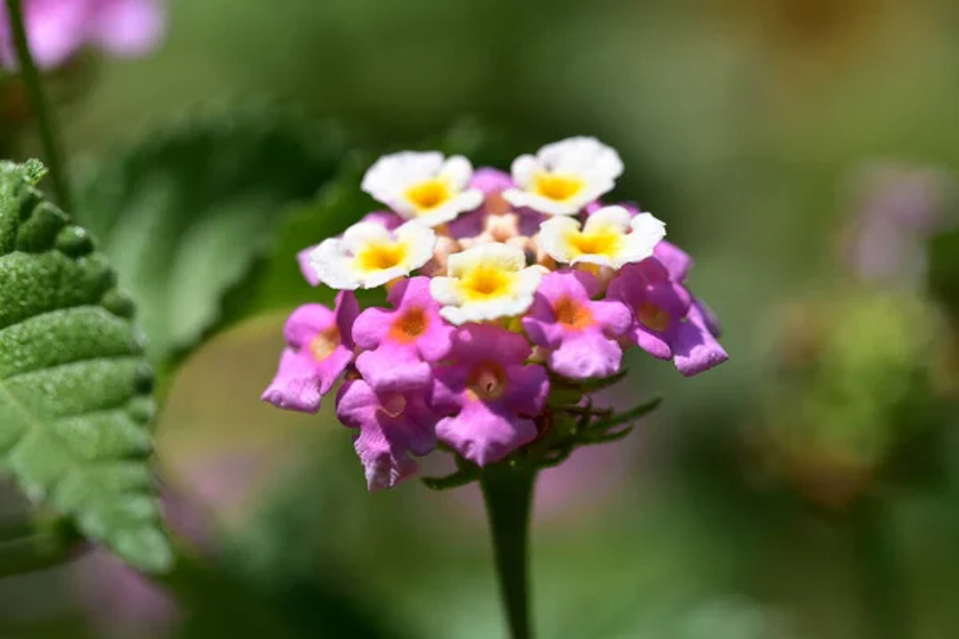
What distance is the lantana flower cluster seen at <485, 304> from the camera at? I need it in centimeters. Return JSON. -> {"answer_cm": 12.2}
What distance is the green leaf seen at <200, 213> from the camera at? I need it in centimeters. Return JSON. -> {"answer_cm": 17.3}
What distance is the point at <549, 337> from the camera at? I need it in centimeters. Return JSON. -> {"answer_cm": 12.2}
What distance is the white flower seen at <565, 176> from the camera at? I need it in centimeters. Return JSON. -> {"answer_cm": 13.9}
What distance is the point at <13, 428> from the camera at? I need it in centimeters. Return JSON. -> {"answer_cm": 11.4}
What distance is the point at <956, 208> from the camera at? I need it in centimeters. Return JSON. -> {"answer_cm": 21.0}
